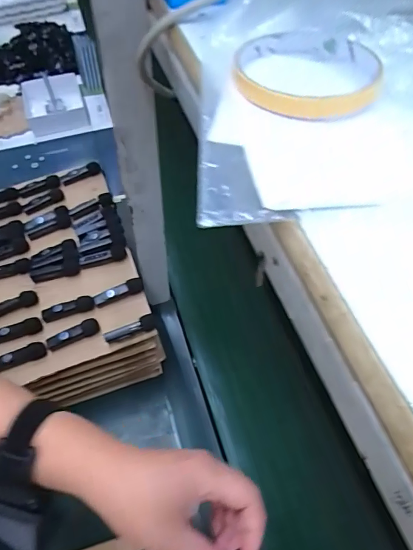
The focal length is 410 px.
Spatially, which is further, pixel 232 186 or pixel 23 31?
pixel 23 31

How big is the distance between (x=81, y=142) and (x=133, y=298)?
0.52 metres

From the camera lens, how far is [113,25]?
0.33 m

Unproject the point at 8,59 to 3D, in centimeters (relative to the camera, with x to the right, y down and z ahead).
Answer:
(-52.0, -56.5, 108.5)

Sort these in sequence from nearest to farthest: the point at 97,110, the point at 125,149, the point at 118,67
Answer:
the point at 118,67 → the point at 125,149 → the point at 97,110

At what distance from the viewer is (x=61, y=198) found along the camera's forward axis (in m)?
0.65

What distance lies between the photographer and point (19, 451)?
0.30 m

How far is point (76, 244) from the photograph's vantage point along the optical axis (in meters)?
0.58

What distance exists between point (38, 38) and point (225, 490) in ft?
4.04

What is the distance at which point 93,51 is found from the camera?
3.021ft

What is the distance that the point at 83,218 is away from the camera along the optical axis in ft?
2.00

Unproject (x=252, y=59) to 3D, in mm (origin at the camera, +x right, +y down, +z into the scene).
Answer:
(29, -132, 254)

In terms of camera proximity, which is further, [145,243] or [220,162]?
[145,243]

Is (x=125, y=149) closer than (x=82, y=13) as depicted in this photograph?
Yes

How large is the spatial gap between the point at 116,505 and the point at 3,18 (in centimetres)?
144.2

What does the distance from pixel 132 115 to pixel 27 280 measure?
297mm

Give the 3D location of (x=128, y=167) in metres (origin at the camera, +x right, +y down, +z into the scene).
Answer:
(-0.084, -0.115, 0.443)

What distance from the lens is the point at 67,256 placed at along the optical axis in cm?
56.8

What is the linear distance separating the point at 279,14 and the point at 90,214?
0.41 meters

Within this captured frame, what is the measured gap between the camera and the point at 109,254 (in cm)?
56.8

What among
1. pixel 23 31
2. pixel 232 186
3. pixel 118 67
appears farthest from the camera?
pixel 23 31

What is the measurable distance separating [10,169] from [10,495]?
748 millimetres

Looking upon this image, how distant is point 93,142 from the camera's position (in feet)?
2.95
